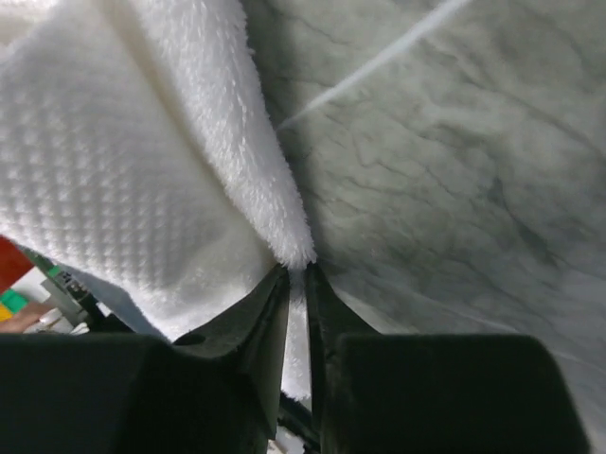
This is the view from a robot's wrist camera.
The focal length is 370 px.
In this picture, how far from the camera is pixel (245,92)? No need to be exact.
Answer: 9 cm.
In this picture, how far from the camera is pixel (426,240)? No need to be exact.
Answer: 10 cm.
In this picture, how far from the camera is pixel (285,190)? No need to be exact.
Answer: 11 cm.
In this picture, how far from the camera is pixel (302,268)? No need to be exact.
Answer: 13 cm.
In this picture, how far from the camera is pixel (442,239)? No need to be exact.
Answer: 10 cm.
